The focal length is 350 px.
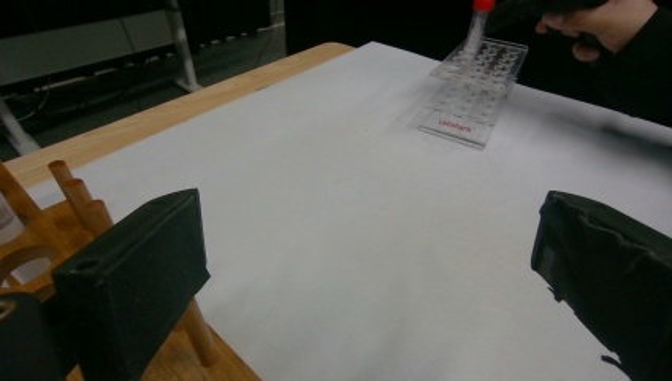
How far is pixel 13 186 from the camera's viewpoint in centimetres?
18.4

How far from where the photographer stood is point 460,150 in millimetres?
390

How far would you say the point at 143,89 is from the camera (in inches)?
69.86

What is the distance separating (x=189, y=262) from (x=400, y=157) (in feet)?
1.028

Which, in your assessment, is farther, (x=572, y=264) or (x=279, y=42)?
(x=279, y=42)

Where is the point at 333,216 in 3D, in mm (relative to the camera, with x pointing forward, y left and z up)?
(300, 2, -22)

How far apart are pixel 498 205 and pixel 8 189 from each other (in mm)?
353

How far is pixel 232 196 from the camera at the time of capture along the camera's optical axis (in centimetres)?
31.3

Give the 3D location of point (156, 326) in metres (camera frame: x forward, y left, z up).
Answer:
(0.069, 0.036, -0.027)

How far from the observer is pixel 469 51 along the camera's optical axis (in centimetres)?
42.8

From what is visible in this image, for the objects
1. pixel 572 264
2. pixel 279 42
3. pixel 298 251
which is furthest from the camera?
pixel 279 42

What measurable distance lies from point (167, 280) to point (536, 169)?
0.388 m

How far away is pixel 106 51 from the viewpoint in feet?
4.812

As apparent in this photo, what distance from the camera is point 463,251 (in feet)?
0.907

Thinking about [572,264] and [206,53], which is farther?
[206,53]

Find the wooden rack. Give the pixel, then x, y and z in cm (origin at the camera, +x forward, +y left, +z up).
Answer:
(48, 230), at (16.3, 13.8, -1.9)

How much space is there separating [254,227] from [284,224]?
2.5 cm

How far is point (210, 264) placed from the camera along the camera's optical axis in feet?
0.842
